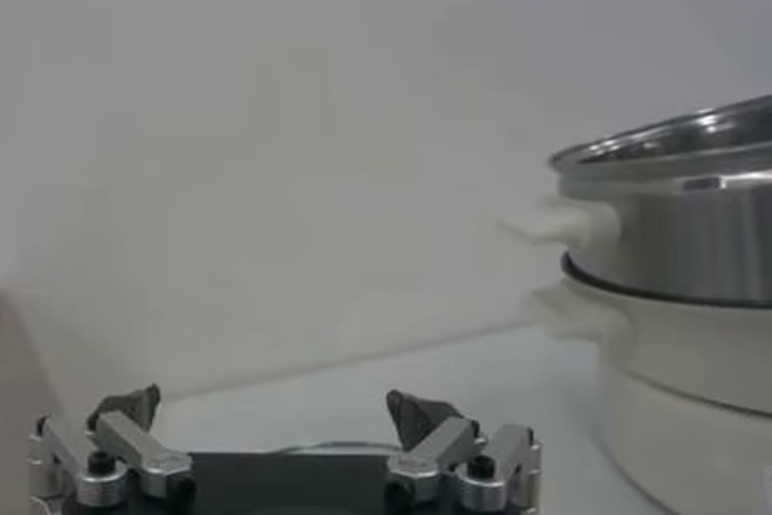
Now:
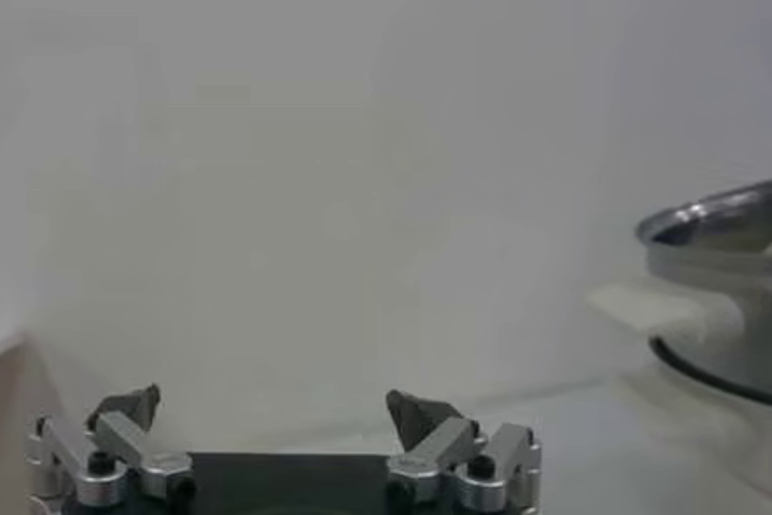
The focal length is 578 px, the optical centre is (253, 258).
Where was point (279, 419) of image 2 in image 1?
[244, 361]
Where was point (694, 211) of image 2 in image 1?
[606, 145]
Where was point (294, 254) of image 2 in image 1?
[256, 203]
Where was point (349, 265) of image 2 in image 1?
[307, 212]
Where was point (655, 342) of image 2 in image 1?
[565, 260]
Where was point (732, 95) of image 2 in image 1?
[665, 43]
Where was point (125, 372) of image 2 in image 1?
[95, 322]
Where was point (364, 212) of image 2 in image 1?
[322, 161]
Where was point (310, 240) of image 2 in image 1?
[270, 189]
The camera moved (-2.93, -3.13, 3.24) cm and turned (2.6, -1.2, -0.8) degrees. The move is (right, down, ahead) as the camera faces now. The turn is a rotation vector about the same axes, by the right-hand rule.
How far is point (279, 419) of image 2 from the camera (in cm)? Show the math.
In image 1: (244, 361)
Lens distortion: small
Without the rotation = (244, 361) rotated by (-2.6, 1.2, 0.8) degrees = (254, 388)
Parallax in y = 388 - 419 = -31 px
Pixels from centre = 388 - 258 = 130 px
Depth = (focal length * move down - pixels from centre * move ahead) / parallax = (578 * (-3.13) - 130 * 3.24) / (-31) = (-1809.14 - 421.2) / (-31) = -2230.34 / (-31) = 71.9 cm
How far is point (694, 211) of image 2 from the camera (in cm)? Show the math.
In image 1: (606, 145)
Lens distortion: small
Without the rotation = (606, 145) rotated by (-2.6, 1.2, 0.8) degrees = (621, 176)
Parallax in x = 621 - 694 = -73 px
Pixels from centre = 621 - 253 = 368 px
Depth = (focal length * move right - pixels from centre * move ahead) / parallax = (578 * (-2.93) - 368 * 3.24) / (-73) = (-1693.54 - 1192.32) / (-73) = -2885.86 / (-73) = 39.5 cm
